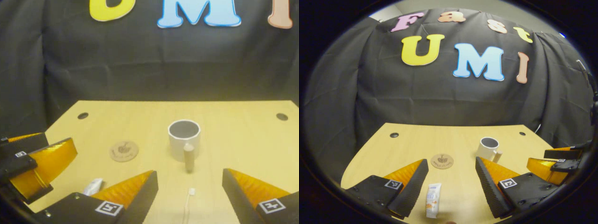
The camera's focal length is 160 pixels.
Input: How far into the scene is the pale wooden desk at column 265, row 149, counting from the camera, in inches? Use a full sentence.
Output: The pale wooden desk at column 265, row 149 lies at roughly 12.9 inches from the camera.
Input: Camera-to-slim pale toothbrush at column 185, row 215 range, in inches? Use a full sentence.
Output: The distance between the camera and the slim pale toothbrush at column 185, row 215 comes out to 9.3 inches.
Input: does the spot at column 184, row 166 sit closer to the lens than the spot at column 237, row 29 does
(yes/no)
Output: Yes
